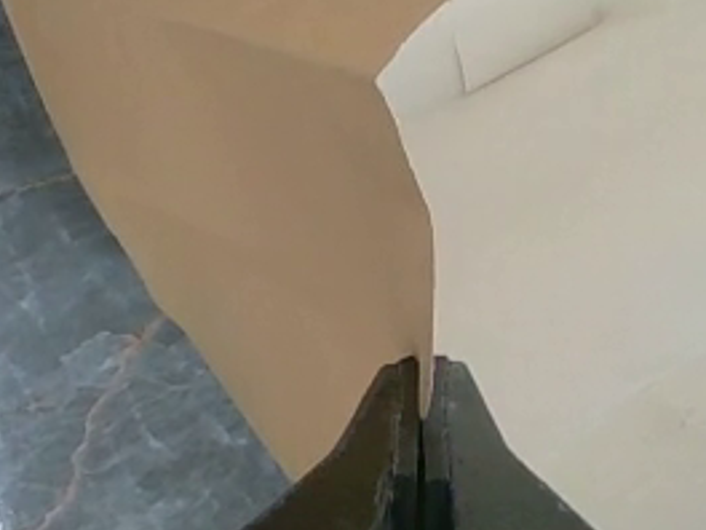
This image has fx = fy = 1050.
What's the distance to the point at [105, 322] from the camera position? Answer in mm. A rough figure will do. Don't use digits. Answer: three hundred eighty-three millimetres
What's the camera's distance to the point at [177, 429]? Answer in mm. A rough figure will do. Don't use digits. Answer: four hundred one millimetres
How far back from the lens is the point at [1, 234]? Answer in mm. A rough figure will do. Don't use digits. Answer: three hundred sixty-five millimetres
Camera distance of the point at [135, 493]? Answer in mm. A rough figure will do. Don't use digits. Answer: four hundred one millimetres
How far does the point at [25, 111] lie from the point of view of this shot? Answer in mm. A rough figure will do. Don't use digits. Answer: three hundred fifty-nine millimetres
The point at [92, 271] is how far from the camera? Answer in mm. A rough figure will do. Don't use digits. Answer: three hundred seventy-eight millimetres
Compute the norm of the vector from the point at [25, 111] to the point at [1, 234]. Answer in mm. A rough figure will do. Don't use digits. Answer: forty-two millimetres
Camera-to-point at [113, 443] range? Answer in mm. A rough figure will do. Don't use digits. Answer: three hundred ninety-four millimetres
